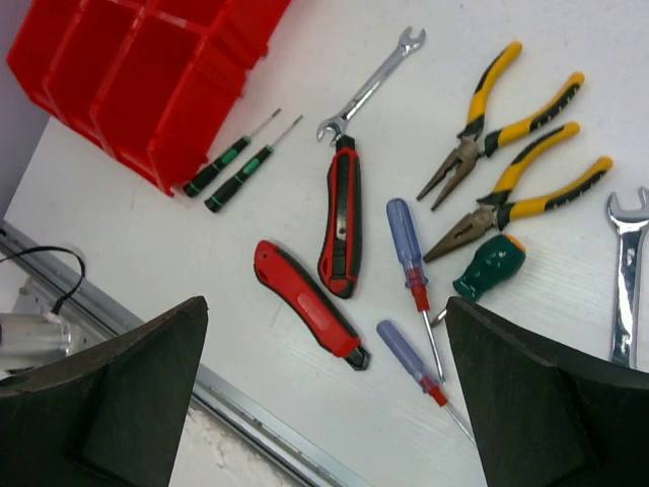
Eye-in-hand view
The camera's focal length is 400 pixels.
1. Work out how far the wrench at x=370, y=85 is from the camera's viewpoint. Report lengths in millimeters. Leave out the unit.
409
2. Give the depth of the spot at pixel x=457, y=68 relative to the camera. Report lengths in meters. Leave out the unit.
0.378
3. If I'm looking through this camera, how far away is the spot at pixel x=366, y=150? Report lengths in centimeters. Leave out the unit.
39.9
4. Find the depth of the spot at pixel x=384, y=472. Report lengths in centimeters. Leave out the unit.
33.4
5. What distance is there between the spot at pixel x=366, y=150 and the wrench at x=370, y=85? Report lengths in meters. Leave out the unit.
0.071
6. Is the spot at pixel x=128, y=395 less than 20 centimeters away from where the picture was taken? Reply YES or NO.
YES.
